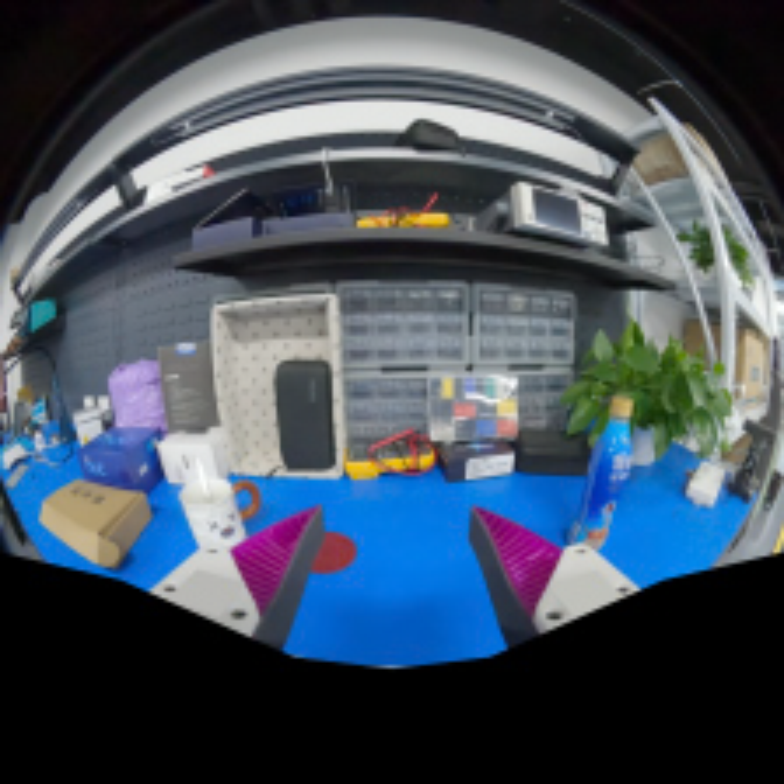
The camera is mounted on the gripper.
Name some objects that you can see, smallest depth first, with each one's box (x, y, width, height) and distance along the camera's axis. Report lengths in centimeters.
blue bottle: [567, 396, 67, 154], 28.6 cm
white mug: [178, 480, 84, 66], 31.1 cm
red round coaster: [312, 532, 45, 42], 37.3 cm
blue box: [192, 217, 70, 35], 48.0 cm
blue box: [262, 214, 95, 20], 52.7 cm
black rectangular case: [276, 360, 60, 109], 54.6 cm
clear plastic organizer box: [427, 374, 91, 67], 61.4 cm
clear plastic organizer box: [336, 280, 133, 88], 62.5 cm
clear plastic organizer box: [472, 284, 106, 80], 63.6 cm
clear plastic organizer box: [343, 371, 84, 87], 66.2 cm

